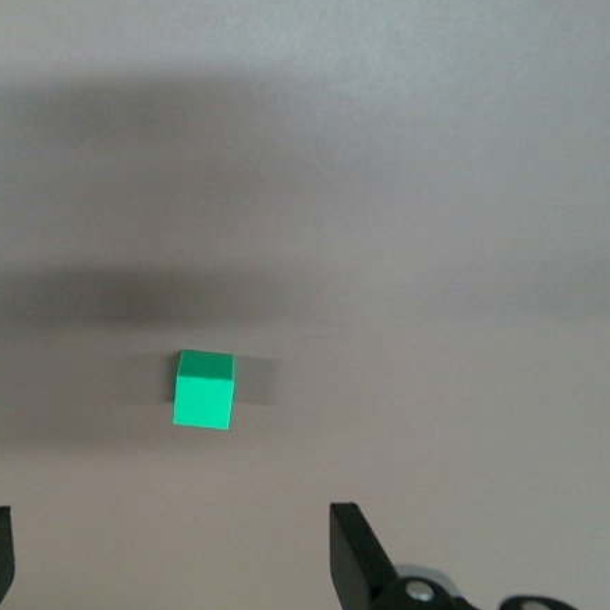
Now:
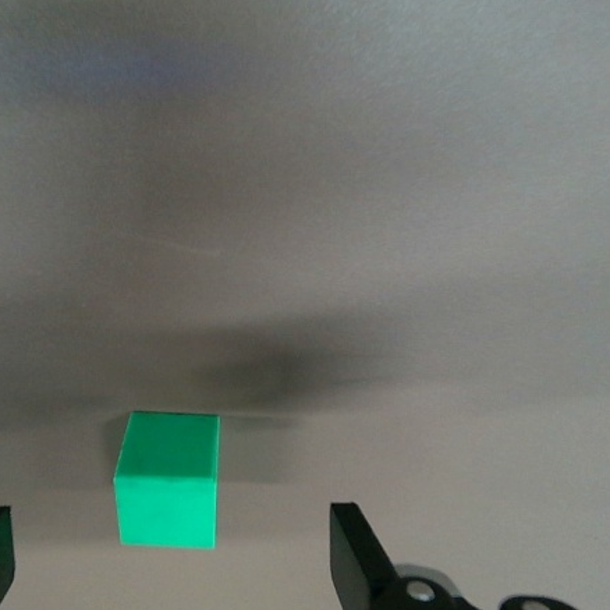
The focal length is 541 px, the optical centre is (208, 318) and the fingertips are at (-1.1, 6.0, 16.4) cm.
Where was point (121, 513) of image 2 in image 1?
[176, 400]
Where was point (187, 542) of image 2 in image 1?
[212, 423]
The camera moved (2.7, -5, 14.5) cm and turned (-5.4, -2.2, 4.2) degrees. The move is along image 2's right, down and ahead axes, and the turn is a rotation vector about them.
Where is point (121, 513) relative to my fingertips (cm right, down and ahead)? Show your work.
Same point in image 1: (176, 400)
Lens distortion: small
With the camera's turn undone = (176, 400) rotated by (5.4, 2.2, -4.2) degrees = (201, 350)
Parallax in y = 350 - 513 = -163 px
Pixels from centre = 350 - 318 = 32 px
Depth = (focal length × move down - pixels from centre × move ahead) / parallax = (541 × (-5) - 32 × 14.5) / (-163) = (-2705 - 464) / (-163) = -3169 / (-163) = 19.4 cm
Right of the camera = (x - centre x) × depth / focal length = (121 - 208) × 19.4 / 541 = -3.1 cm
Down from the camera = (y - centre y) × depth / focal length = (513 - 318) × 19.4 / 541 = 7.0 cm
From the fingertips = (right, down, depth) - fingertips = (-3.1, 7.0, 19.4) - (-1.1, 6.0, 16.4) = (-2.0, 1.0, 3.0) cm
Is that point where the fingertips would close? no
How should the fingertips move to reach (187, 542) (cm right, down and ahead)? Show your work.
Same point in image 1: (212, 423)
Lens distortion: small
With the camera's turn undone = (212, 423) rotated by (5.4, 2.2, -4.2) degrees = (238, 370)
Parallax in y = 370 - 542 = -172 px
Pixels from centre = 370 - 318 = 52 px
Depth = (focal length × move down - pixels from centre × move ahead) / parallax = (541 × (-5) - 52 × 14.5) / (-172) = (-2705 - 754) / (-172) = -3459 / (-172) = 20.1 cm
Right of the camera = (x - centre x) × depth / focal length = (187 - 208) × 20.1 / 541 = -0.8 cm
Down from the camera = (y - centre y) × depth / focal length = (542 - 318) × 20.1 / 541 = 8.3 cm
From the fingertips = (right, down, depth) - fingertips = (-0.8, 8.3, 20.1) - (-1.1, 6.0, 16.4) = (0.3, 2.3, 3.7) cm
Is that point where the fingertips would close? no
